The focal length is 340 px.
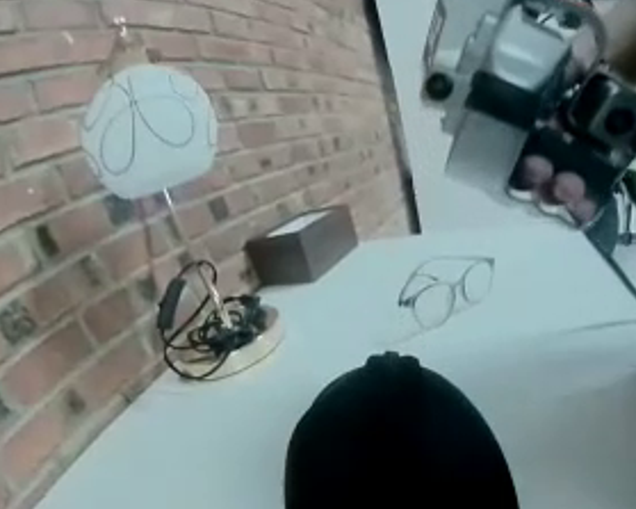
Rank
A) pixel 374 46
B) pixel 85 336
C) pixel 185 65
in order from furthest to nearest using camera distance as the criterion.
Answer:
pixel 374 46 → pixel 185 65 → pixel 85 336

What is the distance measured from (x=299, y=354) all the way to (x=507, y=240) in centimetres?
43.6

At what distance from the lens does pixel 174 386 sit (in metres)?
0.428

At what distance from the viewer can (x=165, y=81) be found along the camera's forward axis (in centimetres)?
32.0

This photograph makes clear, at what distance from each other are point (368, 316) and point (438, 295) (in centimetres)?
10.2

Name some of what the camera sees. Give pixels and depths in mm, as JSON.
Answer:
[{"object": "case", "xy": [304, 249], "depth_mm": 624}]

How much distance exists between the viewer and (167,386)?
43.5cm

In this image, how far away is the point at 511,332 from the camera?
1.051 ft

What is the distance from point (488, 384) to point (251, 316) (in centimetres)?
30.6

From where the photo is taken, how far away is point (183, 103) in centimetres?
32.4

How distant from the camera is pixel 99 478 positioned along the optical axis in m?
0.299

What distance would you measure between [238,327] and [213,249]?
0.236 metres

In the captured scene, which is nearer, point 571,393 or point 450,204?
point 571,393

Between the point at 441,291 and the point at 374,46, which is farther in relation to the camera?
the point at 374,46

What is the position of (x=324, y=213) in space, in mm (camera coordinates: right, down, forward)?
(13, -83, 718)

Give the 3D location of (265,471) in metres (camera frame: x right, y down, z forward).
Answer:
(-0.050, 0.171, 0.246)

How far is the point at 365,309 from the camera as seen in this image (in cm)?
47.2

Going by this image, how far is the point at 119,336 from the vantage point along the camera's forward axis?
0.443 m
